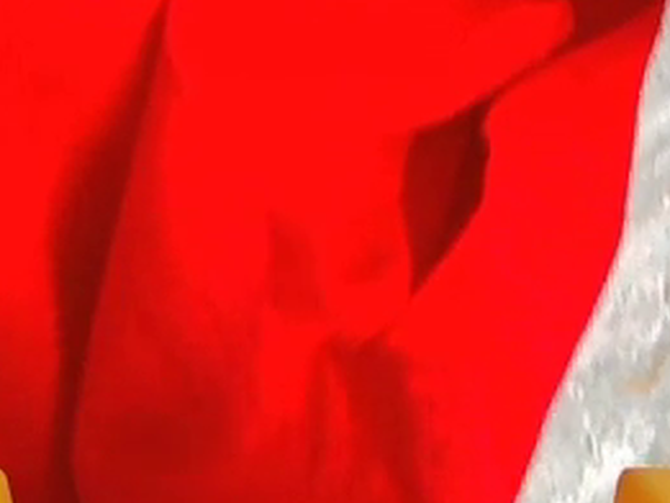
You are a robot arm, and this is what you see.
Point (155,427) lies at roughly 12.1 cm from the camera.
Between point (478,109) and point (304,68), the more distant from the lens is point (478,109).
Point (358,132) lies at roughly 14.4 cm from the camera.
Looking at point (645,324) and point (622,73), what sits nearer the lens is point (622,73).
